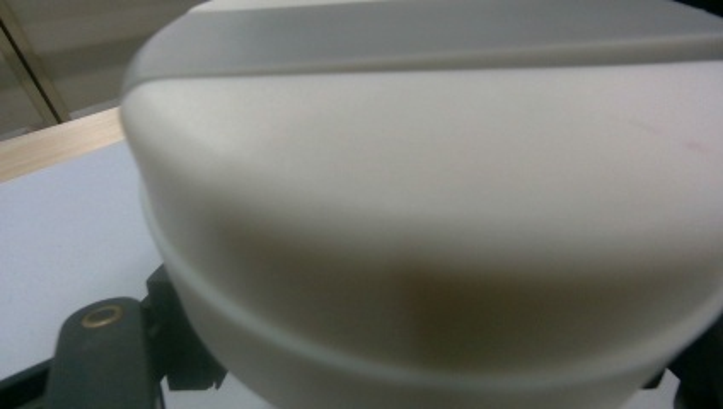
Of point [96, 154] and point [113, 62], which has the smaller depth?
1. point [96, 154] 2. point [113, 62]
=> 1
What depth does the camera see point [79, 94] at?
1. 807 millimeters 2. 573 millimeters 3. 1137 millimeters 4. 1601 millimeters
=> 3
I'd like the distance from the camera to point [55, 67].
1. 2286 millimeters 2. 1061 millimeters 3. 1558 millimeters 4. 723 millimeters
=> 2
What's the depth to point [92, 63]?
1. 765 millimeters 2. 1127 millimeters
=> 2
